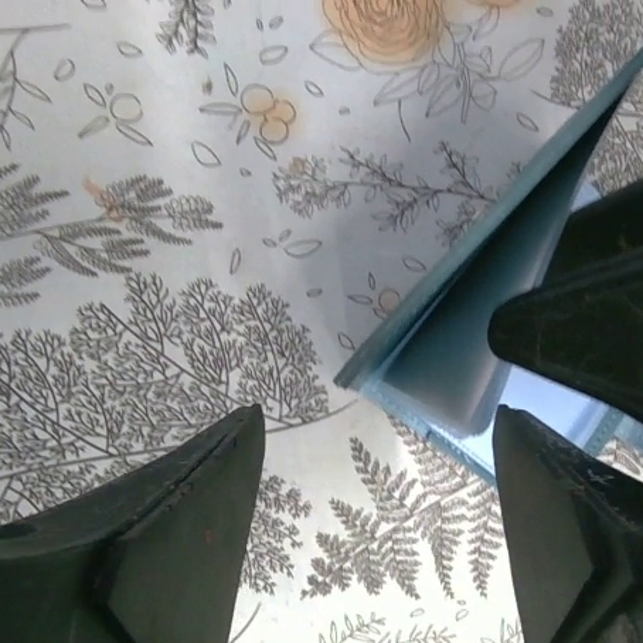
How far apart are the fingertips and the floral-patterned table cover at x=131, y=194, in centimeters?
~9.8 centimeters
